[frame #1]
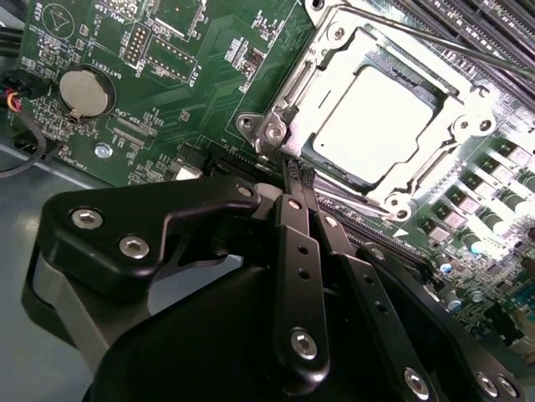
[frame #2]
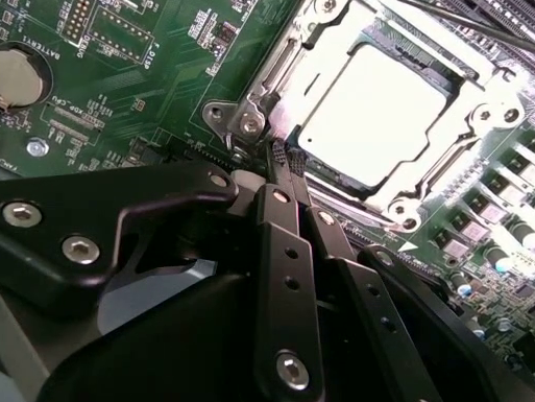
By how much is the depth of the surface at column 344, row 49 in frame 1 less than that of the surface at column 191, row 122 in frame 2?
2.2 cm
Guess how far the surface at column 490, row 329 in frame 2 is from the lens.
21.6 cm
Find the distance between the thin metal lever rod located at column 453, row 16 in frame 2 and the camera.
13.5 cm
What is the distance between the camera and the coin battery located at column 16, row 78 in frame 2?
13.3 cm
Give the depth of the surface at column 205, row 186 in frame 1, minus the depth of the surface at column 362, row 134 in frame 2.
-4.4 cm
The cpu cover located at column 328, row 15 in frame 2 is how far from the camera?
12.9 cm
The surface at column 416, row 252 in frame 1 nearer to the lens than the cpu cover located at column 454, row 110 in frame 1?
no
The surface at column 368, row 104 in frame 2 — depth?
14.3 cm
